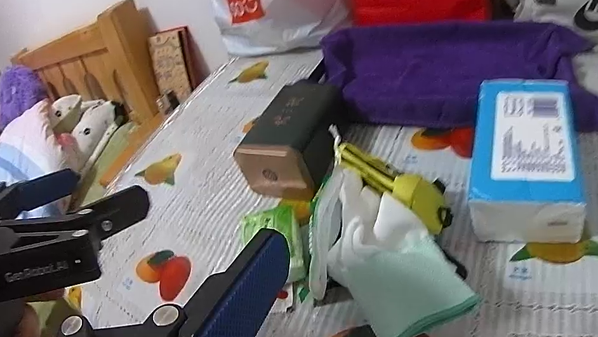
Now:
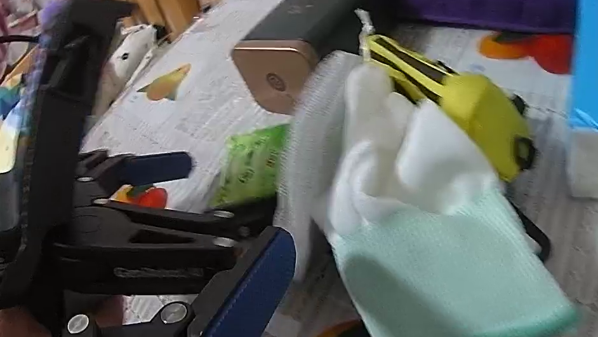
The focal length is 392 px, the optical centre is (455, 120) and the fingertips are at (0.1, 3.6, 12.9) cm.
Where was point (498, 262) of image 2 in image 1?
[433, 276]
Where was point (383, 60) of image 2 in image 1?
[350, 162]
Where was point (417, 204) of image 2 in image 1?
[386, 248]
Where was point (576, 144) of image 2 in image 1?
[474, 209]
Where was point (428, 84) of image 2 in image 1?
[382, 179]
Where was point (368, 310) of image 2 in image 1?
[365, 307]
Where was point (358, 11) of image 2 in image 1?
[330, 128]
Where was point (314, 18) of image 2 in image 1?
[297, 130]
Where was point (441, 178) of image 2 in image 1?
[398, 234]
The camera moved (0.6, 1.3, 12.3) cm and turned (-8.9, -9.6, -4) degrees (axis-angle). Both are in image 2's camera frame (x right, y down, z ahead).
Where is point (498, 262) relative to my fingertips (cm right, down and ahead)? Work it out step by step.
In image 1: (433, 276)
Lens distortion: too large to triangulate
Estimated depth ~ 12.6 cm
Right of the camera ~ 1.5 cm
Down from the camera ~ 4.8 cm
Offset = (right, down, depth) - fingertips = (1.5, 4.8, 12.6) - (0.1, 3.6, 12.9) = (1.4, 1.2, -0.3) cm
Between the fingers? maybe
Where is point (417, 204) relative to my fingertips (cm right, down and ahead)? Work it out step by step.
In image 1: (386, 248)
Lens distortion: too large to triangulate
Estimated depth ~ 13.3 cm
Right of the camera = (x - centre x) * depth / focal length = (417 - 455) * 13.3 / 392 = -1.3 cm
Down from the camera = (y - centre y) * depth / focal length = (204 - 120) * 13.3 / 392 = 2.9 cm
Offset = (right, down, depth) - fingertips = (-1.3, 2.9, 13.3) - (0.1, 3.6, 12.9) = (-1.4, -0.7, 0.4) cm
Between the fingers? maybe
